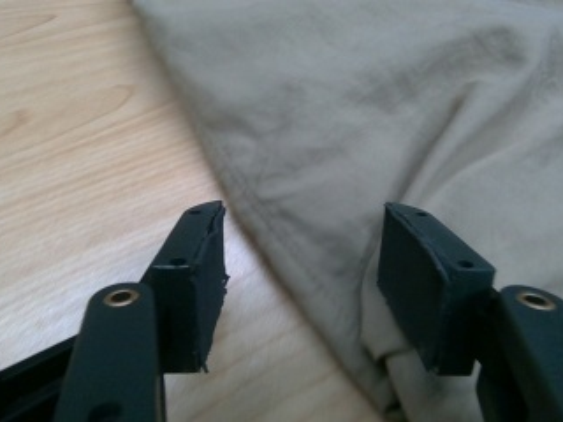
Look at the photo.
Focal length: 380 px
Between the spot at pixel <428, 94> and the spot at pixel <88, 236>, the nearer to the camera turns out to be the spot at pixel <88, 236>.
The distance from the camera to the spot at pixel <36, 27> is 6.8 inches.
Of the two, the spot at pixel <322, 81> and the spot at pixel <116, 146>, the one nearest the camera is the spot at pixel <116, 146>.
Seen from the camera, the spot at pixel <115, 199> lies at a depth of 5.1 inches.
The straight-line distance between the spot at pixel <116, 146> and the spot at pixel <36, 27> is 3.4 inches.
